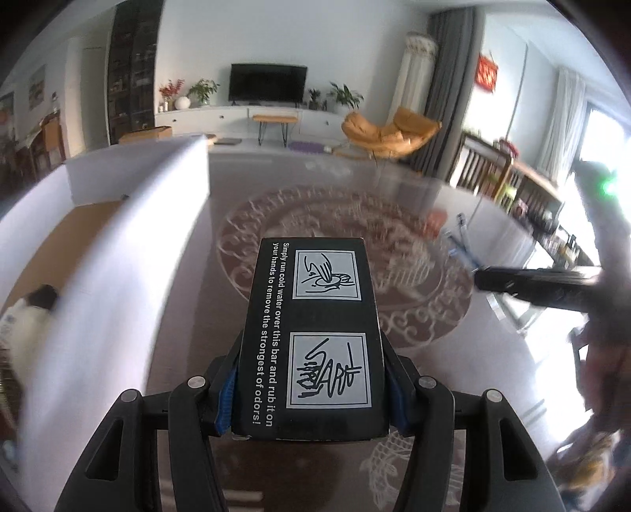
In reality, the black box is 5.6cm wide.
The camera sees the black box at a depth of 9.3cm.
